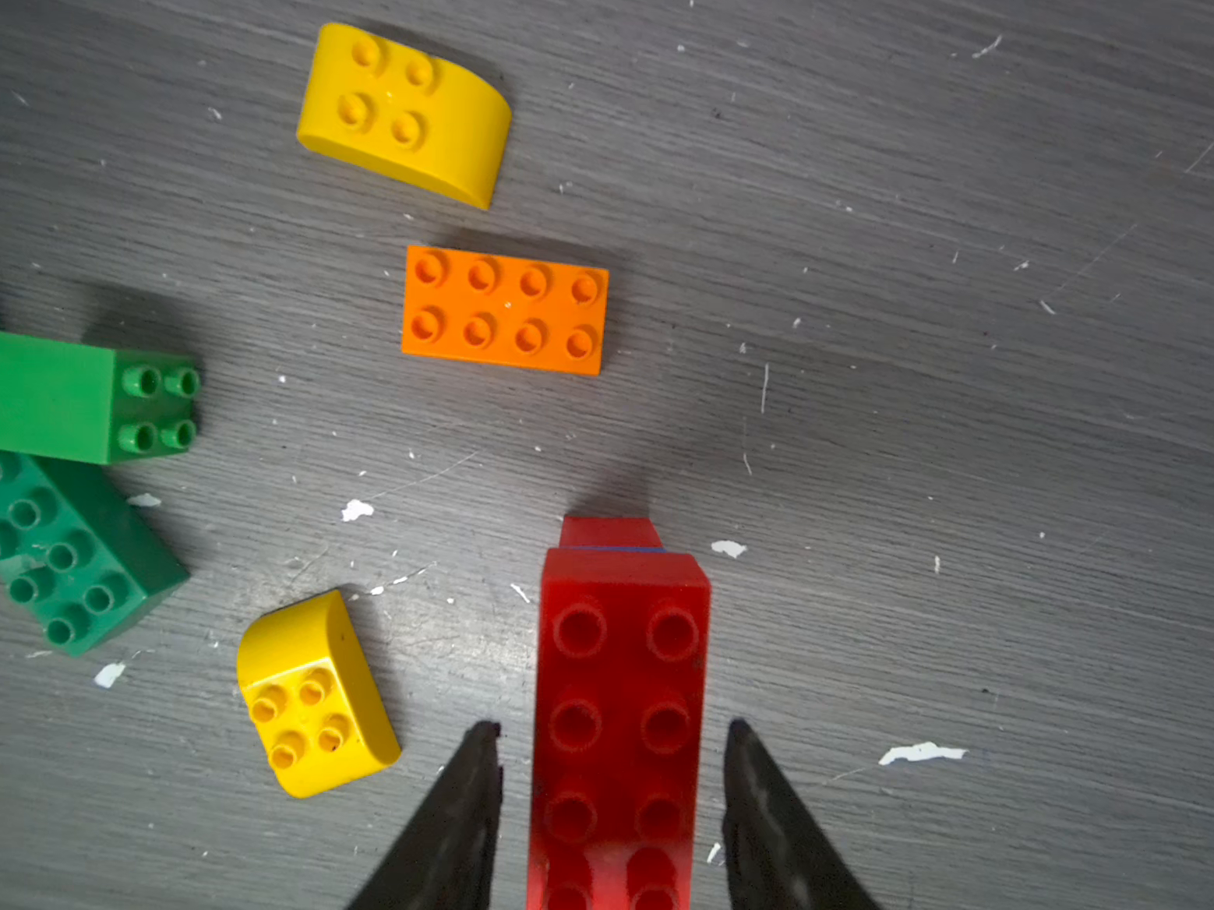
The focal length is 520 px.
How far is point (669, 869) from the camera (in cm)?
8.9
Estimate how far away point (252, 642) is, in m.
0.175
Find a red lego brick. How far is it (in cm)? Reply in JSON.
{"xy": [624, 606], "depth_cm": 8.8}
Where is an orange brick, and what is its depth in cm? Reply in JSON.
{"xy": [499, 311], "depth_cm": 16.2}
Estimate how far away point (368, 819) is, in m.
0.195
